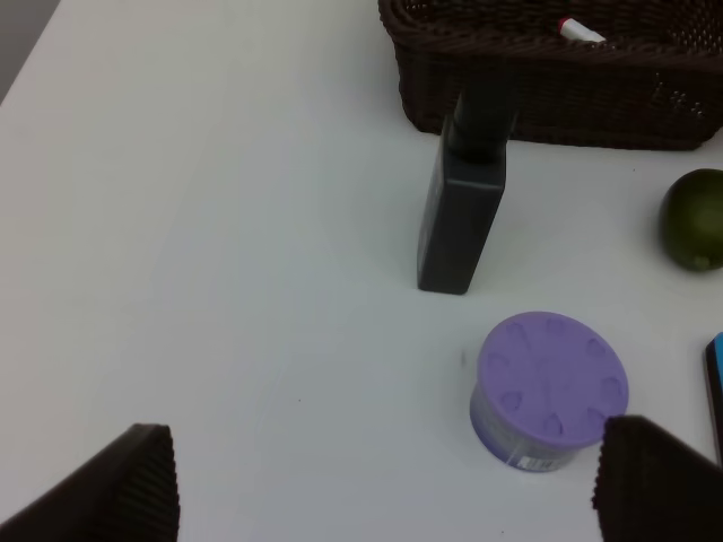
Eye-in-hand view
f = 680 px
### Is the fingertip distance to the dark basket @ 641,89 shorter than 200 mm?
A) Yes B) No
B)

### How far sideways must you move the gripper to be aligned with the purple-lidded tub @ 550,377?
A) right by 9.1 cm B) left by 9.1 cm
A)

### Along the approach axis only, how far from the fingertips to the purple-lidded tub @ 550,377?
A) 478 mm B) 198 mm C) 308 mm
B)

